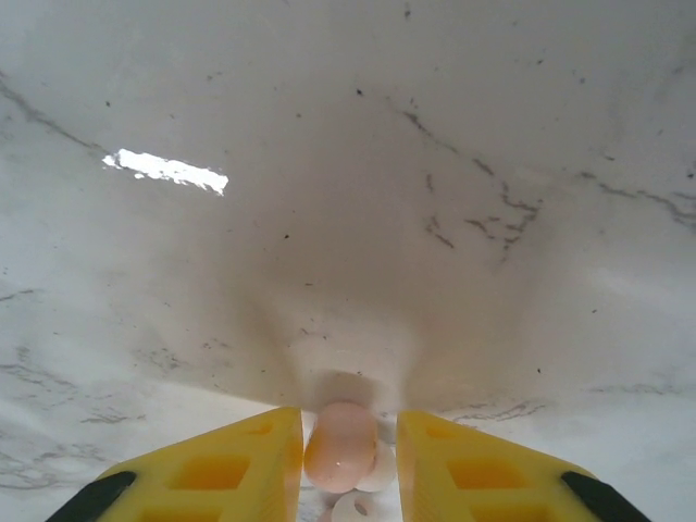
3D distance between pixel [320, 507] and pixel [151, 286]: 87mm.
3D distance between pixel [147, 82] and pixel [380, 307]: 52mm.
3D distance between pixel [338, 438] and pixel [230, 328]: 33mm.
pixel [230, 328] depth (from camera): 84mm.
